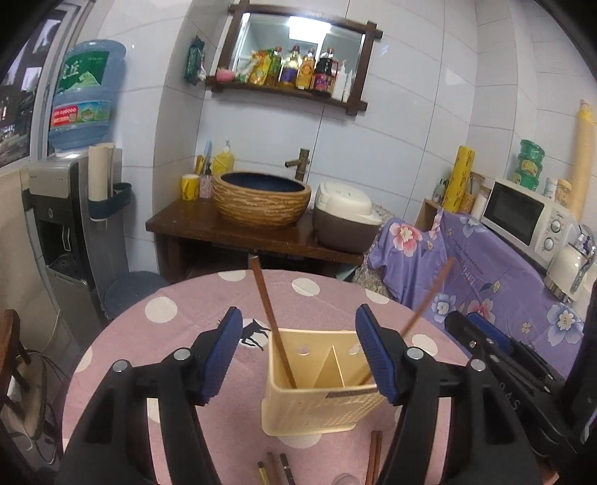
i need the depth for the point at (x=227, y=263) Around 100.8 centimeters.
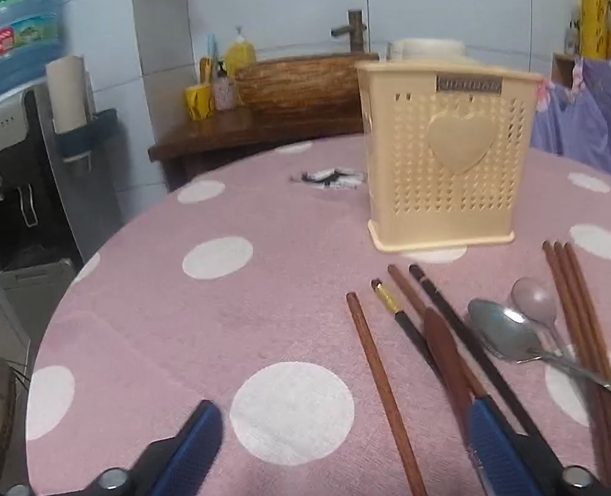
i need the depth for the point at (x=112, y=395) Around 21.2 centimeters.
